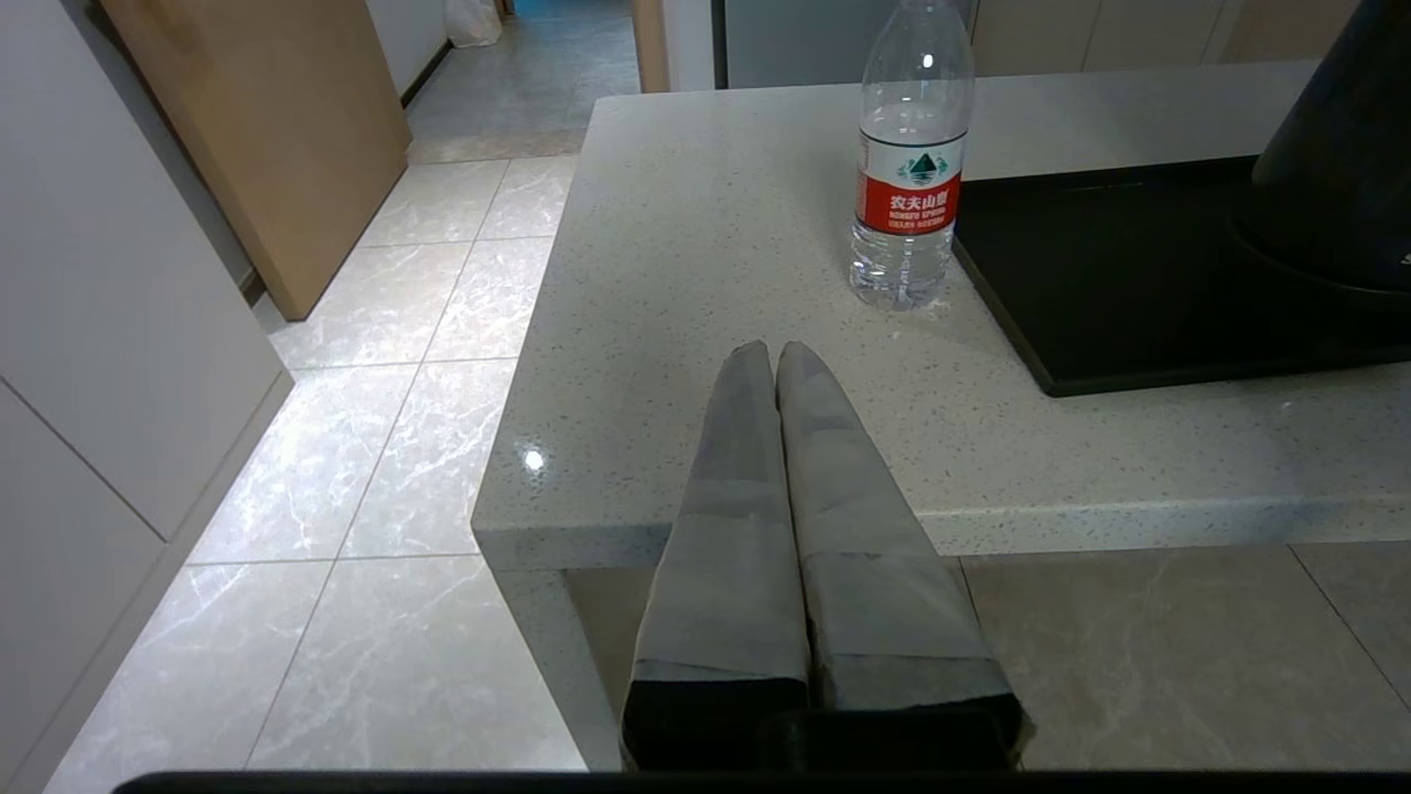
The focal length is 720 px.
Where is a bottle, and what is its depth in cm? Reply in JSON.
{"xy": [918, 78], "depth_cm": 40.2}
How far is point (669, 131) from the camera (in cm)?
76.5
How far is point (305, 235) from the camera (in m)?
2.208
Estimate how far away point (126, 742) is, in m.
1.227
